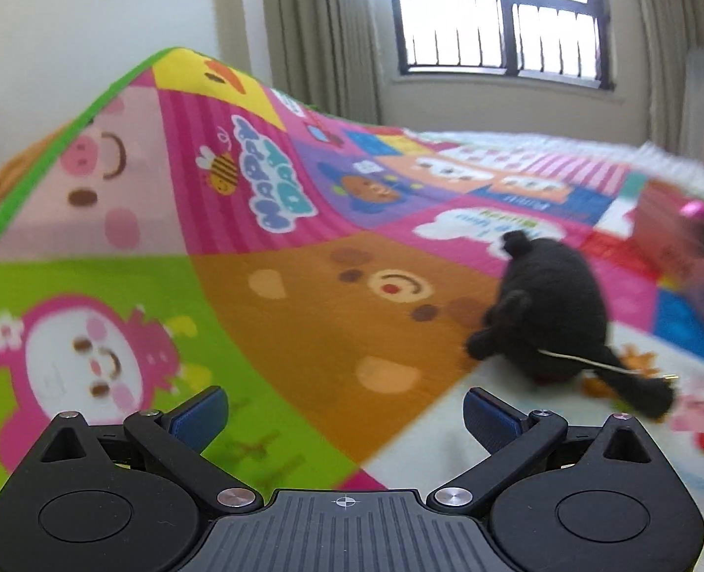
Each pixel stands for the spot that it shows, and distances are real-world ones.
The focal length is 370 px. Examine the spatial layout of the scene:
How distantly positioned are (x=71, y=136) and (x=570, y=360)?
0.364m

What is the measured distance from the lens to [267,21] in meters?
1.587

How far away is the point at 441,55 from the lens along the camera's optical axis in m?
1.782

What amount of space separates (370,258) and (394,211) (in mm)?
130

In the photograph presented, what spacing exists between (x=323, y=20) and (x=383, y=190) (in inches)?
67.88

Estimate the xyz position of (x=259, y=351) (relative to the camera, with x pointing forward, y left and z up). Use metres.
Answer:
(0.214, 0.056, -0.039)

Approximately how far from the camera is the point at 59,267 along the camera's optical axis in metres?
0.167

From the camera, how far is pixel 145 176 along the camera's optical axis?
0.241 meters

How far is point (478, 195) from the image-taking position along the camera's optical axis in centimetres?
48.9

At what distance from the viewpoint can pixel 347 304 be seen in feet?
0.867

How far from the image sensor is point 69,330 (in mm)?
154

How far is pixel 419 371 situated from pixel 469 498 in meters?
0.145

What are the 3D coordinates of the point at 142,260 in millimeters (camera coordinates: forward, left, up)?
(213, 137, 18)

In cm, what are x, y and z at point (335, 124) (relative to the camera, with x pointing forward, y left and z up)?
(63.9, 2.8, 29.9)

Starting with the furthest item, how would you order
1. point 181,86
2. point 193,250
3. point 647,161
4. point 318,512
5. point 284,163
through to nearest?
1. point 647,161
2. point 284,163
3. point 181,86
4. point 193,250
5. point 318,512

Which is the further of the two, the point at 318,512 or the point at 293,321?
the point at 293,321

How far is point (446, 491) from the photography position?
0.061m

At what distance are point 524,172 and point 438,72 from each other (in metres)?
1.563

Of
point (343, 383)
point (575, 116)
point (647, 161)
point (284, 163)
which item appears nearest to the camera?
point (343, 383)

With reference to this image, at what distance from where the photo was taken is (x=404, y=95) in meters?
1.880

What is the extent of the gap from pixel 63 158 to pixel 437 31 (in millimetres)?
2169

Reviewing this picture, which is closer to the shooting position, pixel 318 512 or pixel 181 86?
pixel 318 512

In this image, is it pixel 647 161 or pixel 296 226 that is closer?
pixel 296 226
